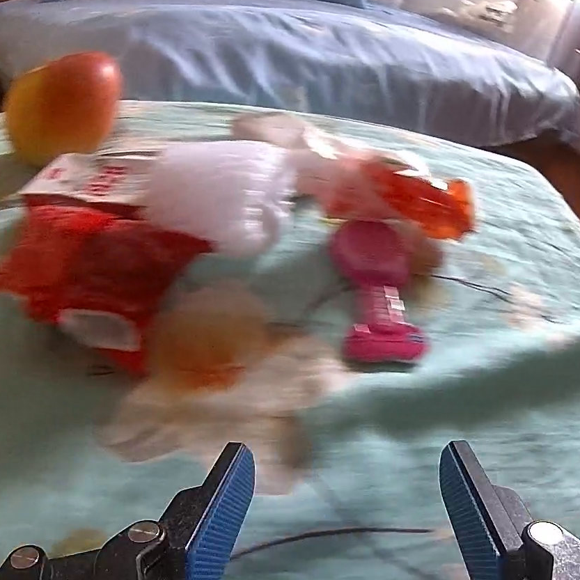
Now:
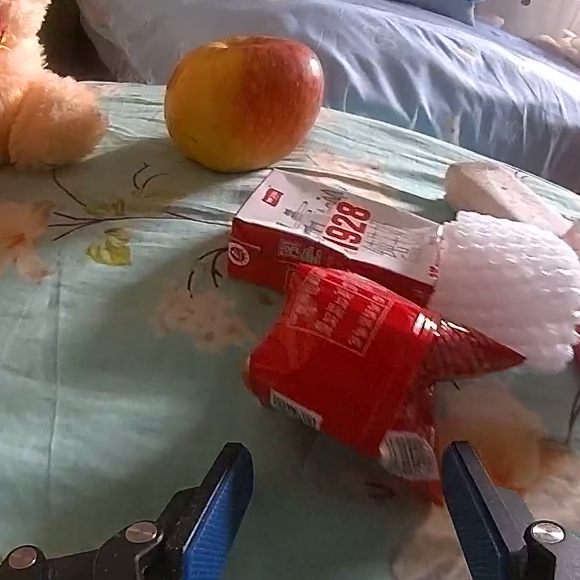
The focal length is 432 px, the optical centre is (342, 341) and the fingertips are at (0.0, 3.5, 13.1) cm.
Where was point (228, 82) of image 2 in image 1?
[33, 98]
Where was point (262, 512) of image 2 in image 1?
[13, 389]
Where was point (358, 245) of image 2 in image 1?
[107, 192]
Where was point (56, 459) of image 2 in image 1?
out of view
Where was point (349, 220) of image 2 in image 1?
[107, 177]
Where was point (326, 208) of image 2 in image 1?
[92, 173]
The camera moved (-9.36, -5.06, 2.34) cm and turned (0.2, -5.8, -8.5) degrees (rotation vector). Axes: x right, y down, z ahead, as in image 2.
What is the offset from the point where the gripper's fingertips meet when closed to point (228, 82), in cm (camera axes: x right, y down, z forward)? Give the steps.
Same point in image 1: (33, 98)
Lens distortion: too large to triangulate
Estimated depth ~ 18.3 cm
Right of the camera ~ -5.7 cm
Down from the camera ~ -13.0 cm
From the fingertips = (right, down, depth) - fingertips = (-5.7, -13.0, 18.3) - (0.0, 3.5, 13.1) = (-5.7, -16.5, 5.2) cm
Between the fingers? no
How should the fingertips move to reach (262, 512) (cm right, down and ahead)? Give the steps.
Same point in image 1: (13, 389)
Lens distortion: too large to triangulate
Estimated depth ~ 12.2 cm
Right of the camera ~ -2.4 cm
Down from the camera ~ 5.2 cm
From the fingertips = (right, down, depth) - fingertips = (-2.4, 5.2, 12.2) - (0.0, 3.5, 13.1) = (-2.4, 1.7, -0.9) cm
Between the fingers? maybe
